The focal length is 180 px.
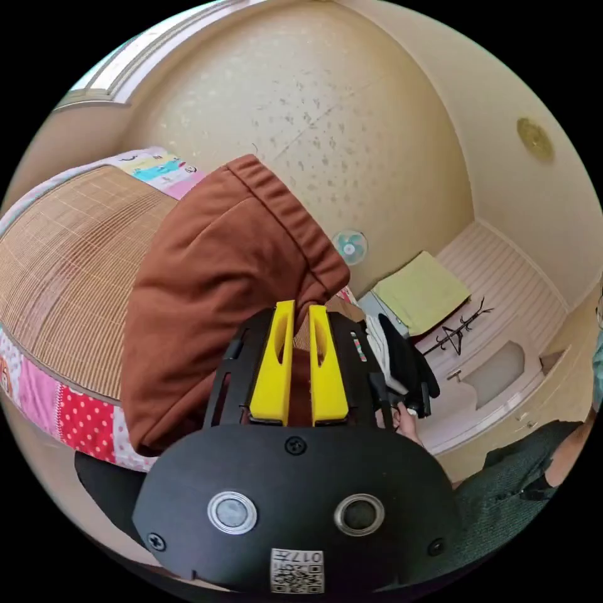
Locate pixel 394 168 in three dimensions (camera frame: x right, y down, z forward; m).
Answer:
(0.982, -1.513, 1.409)

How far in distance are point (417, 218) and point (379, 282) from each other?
111.2 centimetres

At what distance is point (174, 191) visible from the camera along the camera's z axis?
689 mm

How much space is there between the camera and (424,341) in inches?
85.48

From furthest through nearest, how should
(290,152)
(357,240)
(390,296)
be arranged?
(390,296) > (357,240) > (290,152)

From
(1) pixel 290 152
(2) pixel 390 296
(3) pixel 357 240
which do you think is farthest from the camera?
(2) pixel 390 296

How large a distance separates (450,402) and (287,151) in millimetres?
3325

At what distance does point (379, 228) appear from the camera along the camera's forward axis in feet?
6.331

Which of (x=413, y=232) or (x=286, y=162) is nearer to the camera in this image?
(x=286, y=162)

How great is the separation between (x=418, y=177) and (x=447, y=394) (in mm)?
2731

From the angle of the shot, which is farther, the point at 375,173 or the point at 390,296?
the point at 390,296

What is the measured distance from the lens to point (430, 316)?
6.590 feet

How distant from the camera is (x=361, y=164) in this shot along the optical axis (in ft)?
4.488

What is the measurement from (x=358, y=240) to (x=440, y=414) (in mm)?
2430

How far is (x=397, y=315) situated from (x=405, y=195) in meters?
1.563

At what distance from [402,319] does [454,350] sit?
865 mm

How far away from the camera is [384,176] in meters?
1.474

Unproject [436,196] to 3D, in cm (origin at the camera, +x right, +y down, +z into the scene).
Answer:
(179.7, -150.0, 170.7)

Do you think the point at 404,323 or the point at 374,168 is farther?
the point at 404,323

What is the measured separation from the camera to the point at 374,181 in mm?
1509

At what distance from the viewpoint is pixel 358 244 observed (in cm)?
167.4

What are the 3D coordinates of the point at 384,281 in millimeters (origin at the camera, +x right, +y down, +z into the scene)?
(1228, -409, 2549)

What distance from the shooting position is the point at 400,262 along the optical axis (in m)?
2.412
